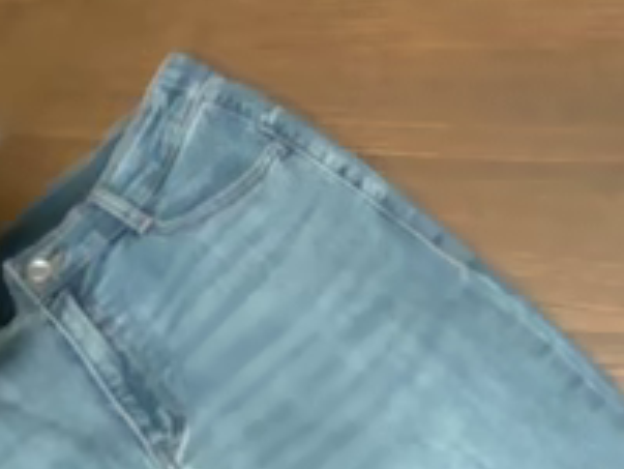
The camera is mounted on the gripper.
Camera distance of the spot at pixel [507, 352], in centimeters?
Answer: Around 58.5 cm
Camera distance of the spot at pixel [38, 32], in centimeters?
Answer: Around 76.2 cm
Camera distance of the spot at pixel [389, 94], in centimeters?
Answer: Around 67.8 cm
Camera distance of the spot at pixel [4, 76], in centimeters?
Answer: Around 74.9 cm
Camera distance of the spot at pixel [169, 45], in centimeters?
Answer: Around 73.1 cm
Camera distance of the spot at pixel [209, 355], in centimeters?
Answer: Around 61.4 cm
